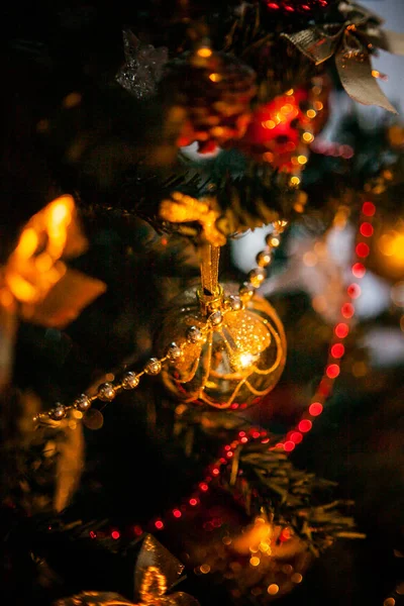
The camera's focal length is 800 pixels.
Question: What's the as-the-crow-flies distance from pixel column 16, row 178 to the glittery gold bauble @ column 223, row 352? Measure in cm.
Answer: 17.4 cm

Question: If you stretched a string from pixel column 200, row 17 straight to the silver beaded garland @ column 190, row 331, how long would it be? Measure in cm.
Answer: 16.2 cm

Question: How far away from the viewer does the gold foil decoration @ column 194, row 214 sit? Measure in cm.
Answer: 36.5 cm

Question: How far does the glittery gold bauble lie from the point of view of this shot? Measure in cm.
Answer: 40.8 cm

